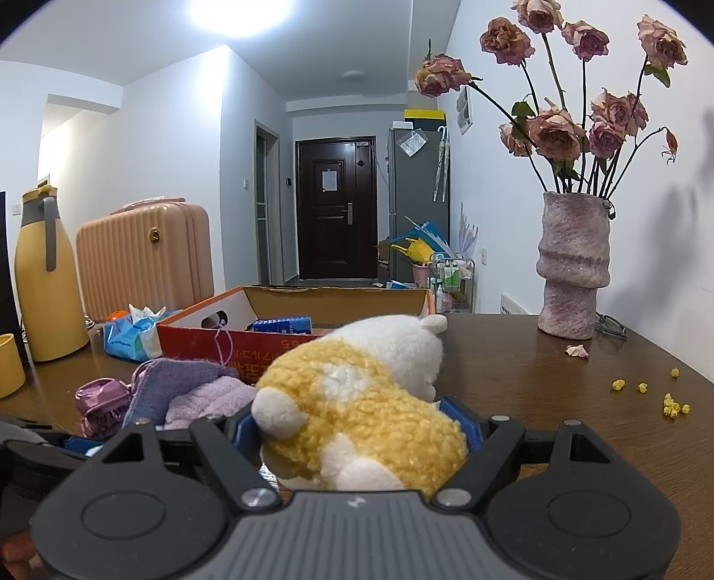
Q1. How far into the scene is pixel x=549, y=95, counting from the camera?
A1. approximately 29.3 inches

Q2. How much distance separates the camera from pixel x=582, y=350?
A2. approximately 15.8 inches

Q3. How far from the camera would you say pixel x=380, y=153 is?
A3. approximately 164.5 inches

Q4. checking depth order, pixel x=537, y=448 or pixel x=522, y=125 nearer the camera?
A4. pixel x=537, y=448

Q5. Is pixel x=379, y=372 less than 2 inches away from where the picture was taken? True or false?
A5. false

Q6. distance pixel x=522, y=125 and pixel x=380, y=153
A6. approximately 170.0 inches

